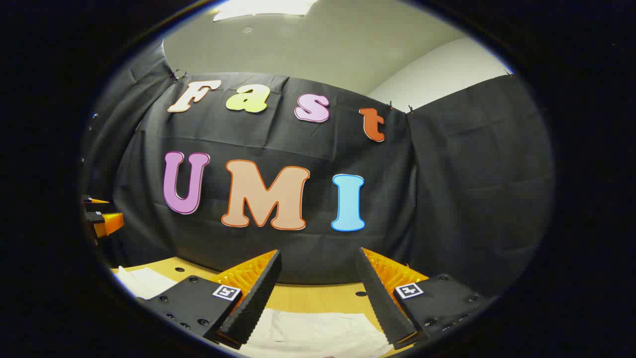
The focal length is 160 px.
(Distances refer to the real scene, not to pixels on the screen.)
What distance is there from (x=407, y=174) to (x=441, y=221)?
37.8 cm

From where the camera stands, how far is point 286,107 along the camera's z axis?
63.9 centimetres

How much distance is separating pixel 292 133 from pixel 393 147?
0.60m

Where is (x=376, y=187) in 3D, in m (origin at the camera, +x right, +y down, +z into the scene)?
(0.284, 0.026, 0.745)

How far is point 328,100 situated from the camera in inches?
28.95

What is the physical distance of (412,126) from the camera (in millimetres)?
949

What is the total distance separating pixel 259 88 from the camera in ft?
1.98

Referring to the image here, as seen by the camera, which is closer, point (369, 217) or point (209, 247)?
point (209, 247)

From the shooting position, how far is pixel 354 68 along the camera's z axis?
1.26m

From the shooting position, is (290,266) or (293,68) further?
(293,68)

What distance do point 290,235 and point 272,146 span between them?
0.39 m

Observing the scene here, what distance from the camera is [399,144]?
0.89m

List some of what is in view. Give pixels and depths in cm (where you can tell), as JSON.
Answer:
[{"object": "table", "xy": [298, 296], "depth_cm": 47.4}, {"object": "trousers", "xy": [318, 328]}]

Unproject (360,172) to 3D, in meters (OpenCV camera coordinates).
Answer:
(0.198, -0.057, 0.720)

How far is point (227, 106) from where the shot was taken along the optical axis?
54.2 centimetres

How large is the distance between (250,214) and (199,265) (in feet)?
1.41

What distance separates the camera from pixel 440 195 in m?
0.70

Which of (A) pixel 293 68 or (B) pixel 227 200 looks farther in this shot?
(A) pixel 293 68
